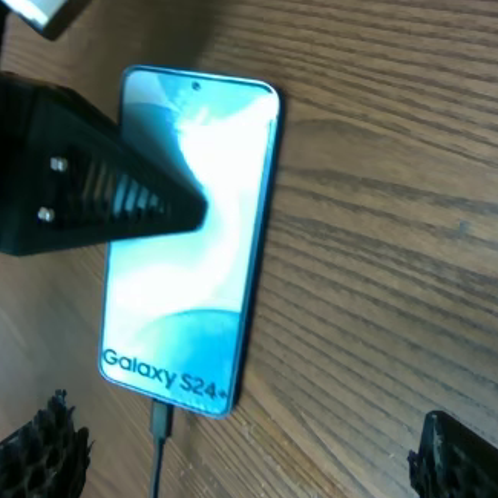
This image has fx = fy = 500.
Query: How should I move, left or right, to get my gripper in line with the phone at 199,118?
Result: left
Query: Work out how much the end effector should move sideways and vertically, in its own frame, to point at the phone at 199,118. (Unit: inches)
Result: 1.1 to the left, 1.3 up
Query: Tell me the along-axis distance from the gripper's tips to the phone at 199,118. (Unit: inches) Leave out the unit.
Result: 6.3
